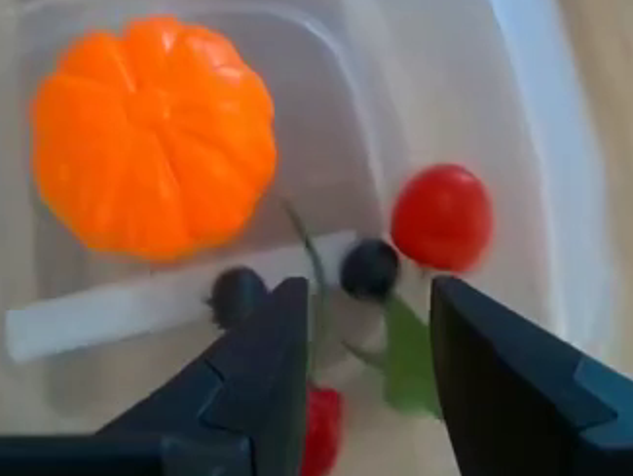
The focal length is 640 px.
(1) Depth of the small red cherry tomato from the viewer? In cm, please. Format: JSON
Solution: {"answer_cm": 15.4}
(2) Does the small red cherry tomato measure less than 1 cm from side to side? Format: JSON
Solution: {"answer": false}
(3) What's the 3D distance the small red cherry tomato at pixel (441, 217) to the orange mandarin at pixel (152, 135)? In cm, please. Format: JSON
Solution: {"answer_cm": 7.1}
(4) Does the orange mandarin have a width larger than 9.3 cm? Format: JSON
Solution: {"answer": false}
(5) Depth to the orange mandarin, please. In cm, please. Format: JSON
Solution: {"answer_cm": 12.7}
